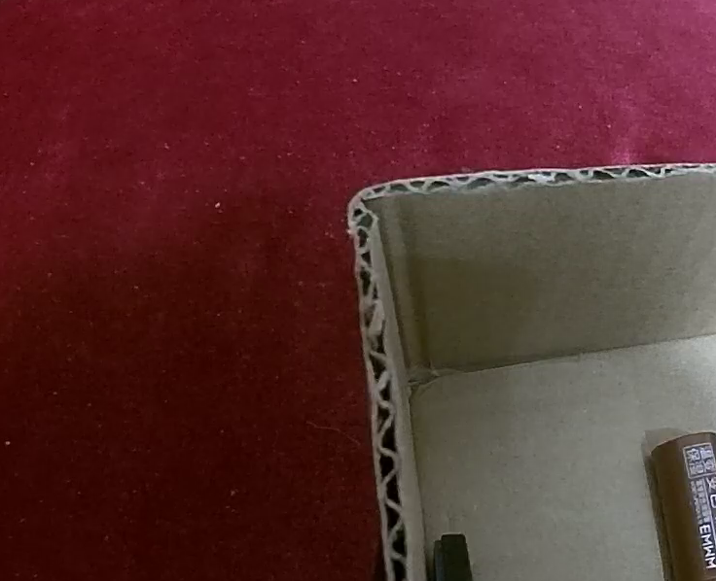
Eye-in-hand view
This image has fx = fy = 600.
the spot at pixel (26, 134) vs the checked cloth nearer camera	not in view
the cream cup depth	no cream cup visible
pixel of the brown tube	(708, 576)
